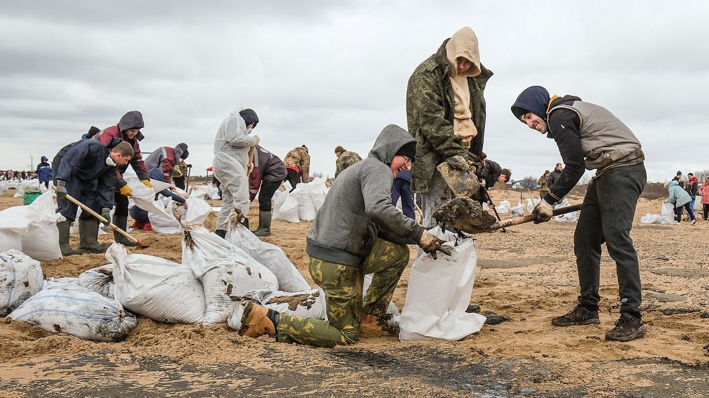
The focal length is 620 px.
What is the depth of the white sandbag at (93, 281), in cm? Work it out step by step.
Endpoints: (76, 281), (113, 281)
Actual size ≈ 22.9 cm
Size in the image = 113 − 76 = 37 px
Distance from the camera = focal length × actual size ÷ size in the image = 620 × 22.9 ÷ 37 = 383.7 cm
